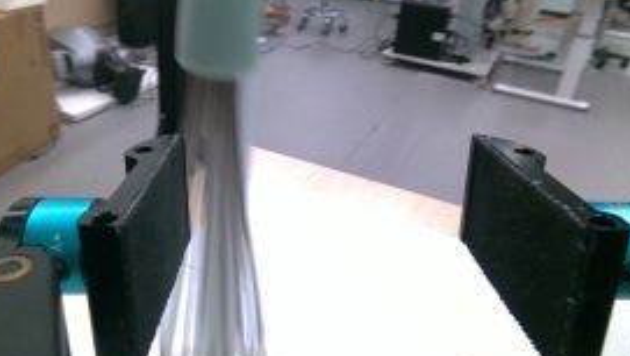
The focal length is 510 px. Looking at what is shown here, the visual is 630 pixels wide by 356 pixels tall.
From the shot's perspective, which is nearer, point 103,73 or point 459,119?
point 103,73

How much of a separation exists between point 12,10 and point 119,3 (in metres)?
1.428

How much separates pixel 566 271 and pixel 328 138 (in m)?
2.146

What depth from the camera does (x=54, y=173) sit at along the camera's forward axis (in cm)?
175.0

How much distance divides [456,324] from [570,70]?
2.829 meters

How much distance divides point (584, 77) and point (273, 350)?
144.21 inches

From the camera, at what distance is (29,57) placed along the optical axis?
5.594 feet

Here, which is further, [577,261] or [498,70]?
[498,70]

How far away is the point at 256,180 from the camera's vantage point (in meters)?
0.655

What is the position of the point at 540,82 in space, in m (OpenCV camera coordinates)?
(1.403, -0.601, 3.222)

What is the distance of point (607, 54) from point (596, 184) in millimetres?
2108

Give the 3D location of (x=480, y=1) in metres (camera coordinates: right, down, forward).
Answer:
(1.078, -1.164, 3.323)

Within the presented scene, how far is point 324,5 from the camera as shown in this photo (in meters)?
4.149

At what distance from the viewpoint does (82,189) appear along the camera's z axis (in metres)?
1.688

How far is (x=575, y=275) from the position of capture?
7.3cm

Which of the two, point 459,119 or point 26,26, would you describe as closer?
point 26,26

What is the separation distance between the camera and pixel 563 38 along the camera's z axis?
3617mm

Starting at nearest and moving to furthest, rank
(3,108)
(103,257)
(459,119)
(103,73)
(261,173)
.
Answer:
(103,257) < (261,173) < (3,108) < (103,73) < (459,119)

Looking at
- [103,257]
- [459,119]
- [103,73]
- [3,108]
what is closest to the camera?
[103,257]

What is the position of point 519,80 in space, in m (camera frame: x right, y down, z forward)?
(1.271, -0.614, 3.210)

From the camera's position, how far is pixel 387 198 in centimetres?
68.3

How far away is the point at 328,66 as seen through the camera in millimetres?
3105

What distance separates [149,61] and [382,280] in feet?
8.180
